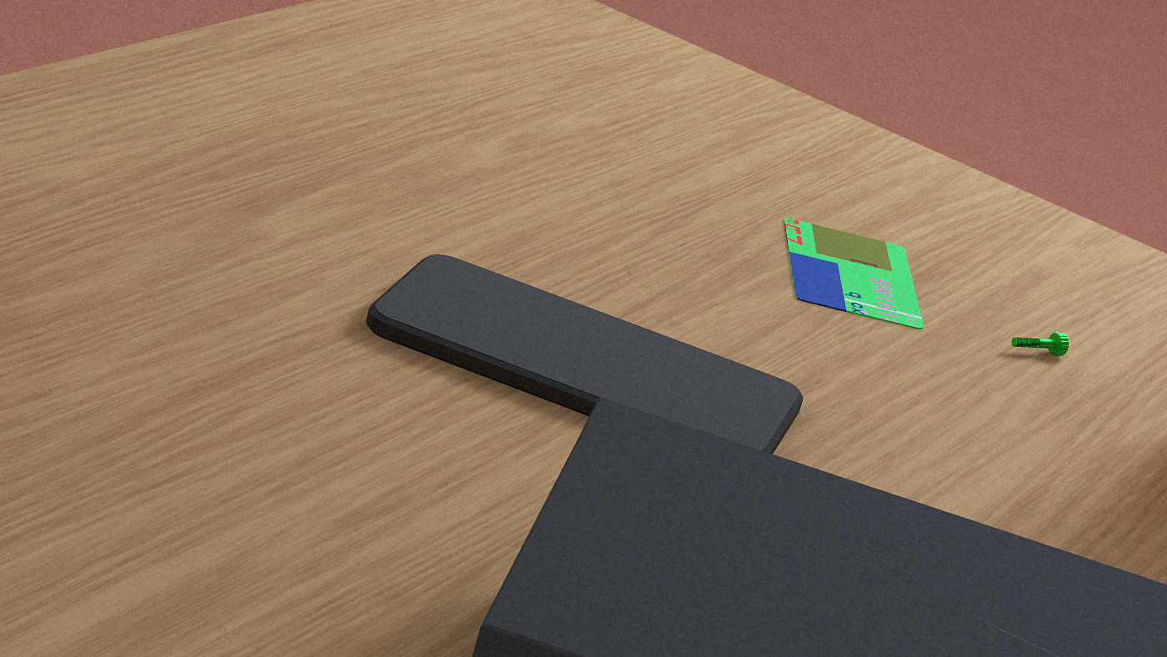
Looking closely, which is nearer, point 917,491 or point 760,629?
point 760,629

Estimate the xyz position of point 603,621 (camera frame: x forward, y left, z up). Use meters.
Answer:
(0.721, -0.005, -0.076)

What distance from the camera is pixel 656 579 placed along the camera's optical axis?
2.455 feet

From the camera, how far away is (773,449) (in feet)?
3.215

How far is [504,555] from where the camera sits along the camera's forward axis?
871 mm

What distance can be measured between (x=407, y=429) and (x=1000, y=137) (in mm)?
2659

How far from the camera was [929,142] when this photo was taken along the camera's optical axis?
342.3cm

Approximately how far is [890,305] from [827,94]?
2374mm

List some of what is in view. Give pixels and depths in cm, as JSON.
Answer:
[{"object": "bolt", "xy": [1052, 343], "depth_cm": 113.2}, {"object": "card", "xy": [852, 273], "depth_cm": 115.8}]

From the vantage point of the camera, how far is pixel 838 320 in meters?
1.111

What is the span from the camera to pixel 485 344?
98.6cm

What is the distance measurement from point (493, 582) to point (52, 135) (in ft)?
1.059

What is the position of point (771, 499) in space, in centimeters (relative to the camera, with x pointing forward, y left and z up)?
(80.9, -5.5, -5.0)

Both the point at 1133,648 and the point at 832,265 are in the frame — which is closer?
the point at 1133,648

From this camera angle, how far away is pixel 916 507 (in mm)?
829

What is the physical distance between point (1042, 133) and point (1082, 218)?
2.308m

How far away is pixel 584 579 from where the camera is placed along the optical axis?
2.424 feet

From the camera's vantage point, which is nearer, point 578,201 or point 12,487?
point 12,487
